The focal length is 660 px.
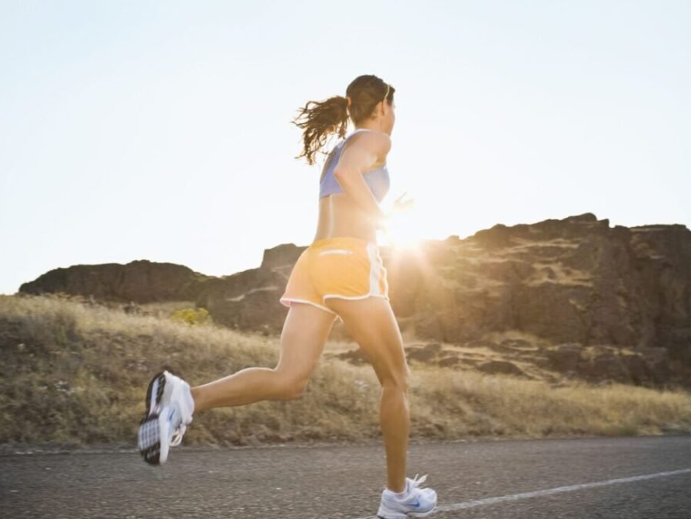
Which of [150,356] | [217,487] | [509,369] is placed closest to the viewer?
[217,487]

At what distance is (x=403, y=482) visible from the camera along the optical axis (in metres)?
3.12

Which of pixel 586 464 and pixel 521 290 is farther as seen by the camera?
pixel 521 290

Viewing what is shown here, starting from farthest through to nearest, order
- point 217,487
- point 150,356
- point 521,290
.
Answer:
1. point 521,290
2. point 150,356
3. point 217,487

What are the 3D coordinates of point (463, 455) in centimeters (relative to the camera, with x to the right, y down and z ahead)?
(130, 214, 719)

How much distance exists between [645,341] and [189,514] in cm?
8429

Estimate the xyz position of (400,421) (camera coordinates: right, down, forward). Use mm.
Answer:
(261, 767, 3119)

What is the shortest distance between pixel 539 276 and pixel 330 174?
7870 centimetres

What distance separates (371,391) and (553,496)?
680 centimetres

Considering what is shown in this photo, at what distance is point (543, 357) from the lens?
60.2m

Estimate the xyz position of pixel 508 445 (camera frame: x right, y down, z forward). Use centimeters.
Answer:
(221, 251, 887)

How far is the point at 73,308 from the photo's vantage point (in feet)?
37.2

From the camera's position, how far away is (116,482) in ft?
14.5

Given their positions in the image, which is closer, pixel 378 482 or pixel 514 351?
pixel 378 482

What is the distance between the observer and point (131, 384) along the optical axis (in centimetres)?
879

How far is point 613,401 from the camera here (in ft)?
62.5

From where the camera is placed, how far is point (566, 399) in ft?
55.6

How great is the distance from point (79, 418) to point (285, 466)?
2759 mm

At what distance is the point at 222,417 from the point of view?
8.05 meters

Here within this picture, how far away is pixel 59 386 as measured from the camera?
774 centimetres

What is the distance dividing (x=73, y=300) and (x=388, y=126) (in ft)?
35.0

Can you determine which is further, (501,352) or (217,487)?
(501,352)

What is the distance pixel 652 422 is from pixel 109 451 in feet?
46.6
